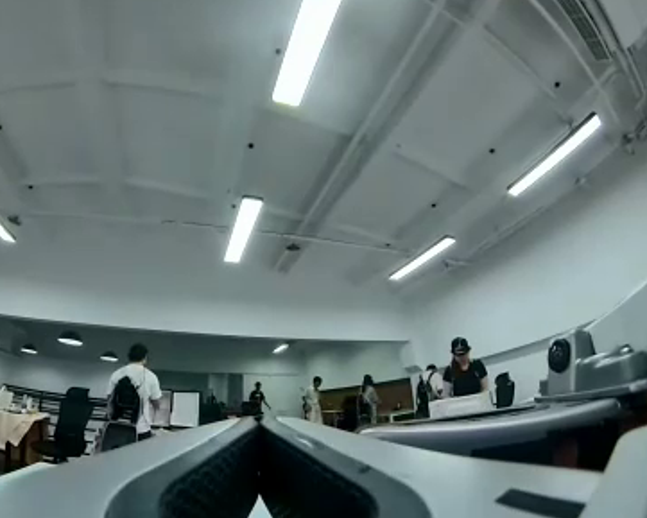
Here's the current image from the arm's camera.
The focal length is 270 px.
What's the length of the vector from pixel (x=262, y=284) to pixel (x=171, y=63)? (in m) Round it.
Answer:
~3.52 m
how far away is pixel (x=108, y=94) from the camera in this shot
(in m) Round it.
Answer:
~1.91 m
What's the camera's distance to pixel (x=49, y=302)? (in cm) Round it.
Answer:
~274 cm
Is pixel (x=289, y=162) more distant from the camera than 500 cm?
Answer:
no
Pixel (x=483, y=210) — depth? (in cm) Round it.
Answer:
~391 cm
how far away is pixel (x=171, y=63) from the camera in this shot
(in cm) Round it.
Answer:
~191 cm
